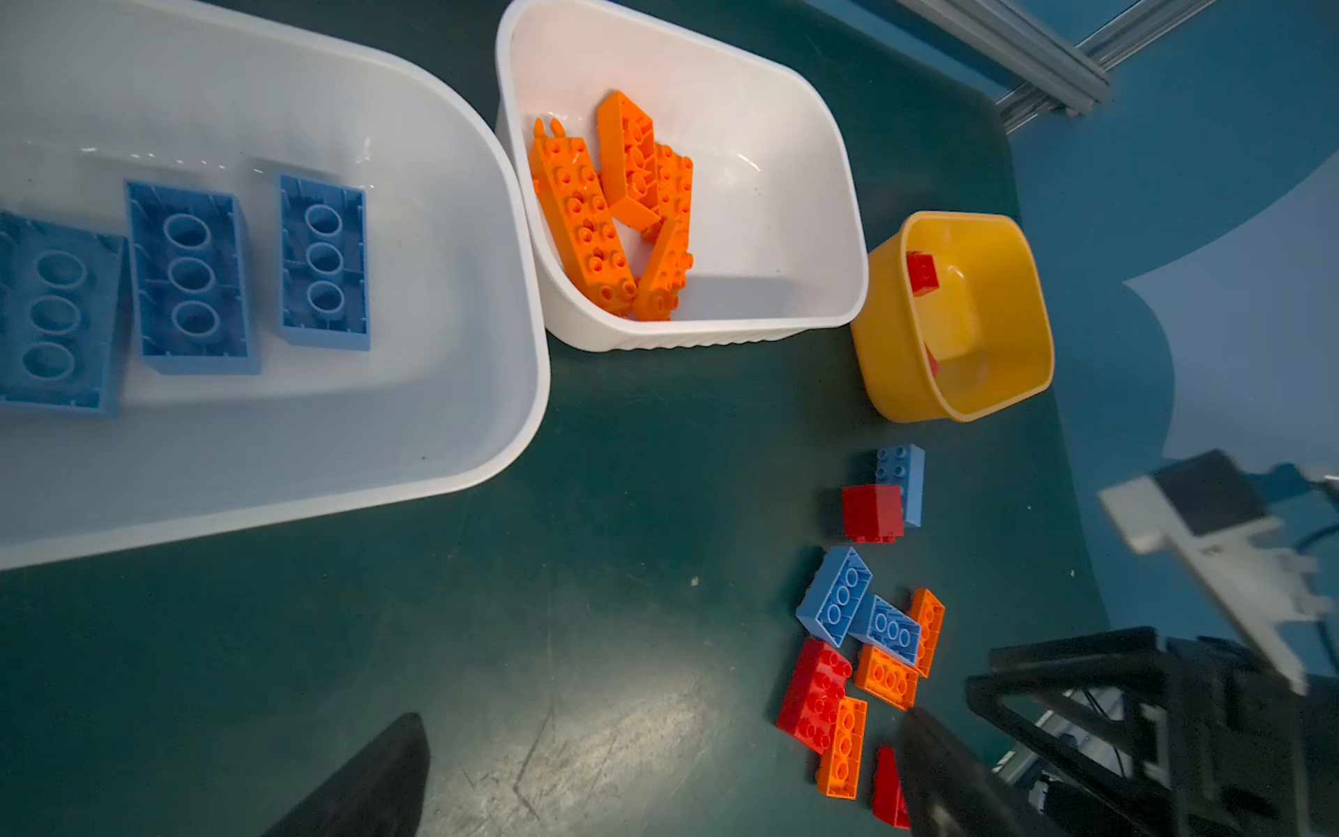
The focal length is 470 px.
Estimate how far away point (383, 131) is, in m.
0.208
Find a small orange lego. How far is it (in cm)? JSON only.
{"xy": [839, 768], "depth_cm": 33.9}
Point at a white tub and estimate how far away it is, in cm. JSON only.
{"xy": [778, 277], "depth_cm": 36.9}
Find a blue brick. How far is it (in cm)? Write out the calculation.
Pixel: (825, 612)
Opposite edges: (814, 635), (857, 554)
Size in the image = sqrt((857 - 814)^2 + (635 - 554)^2) = 92 px
Real size: about 6.7 cm
Depth = focal length * real size / size in the image = 470 * 6.7 / 92 = 34.2 cm
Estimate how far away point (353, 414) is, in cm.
21.6
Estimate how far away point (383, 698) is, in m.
0.213
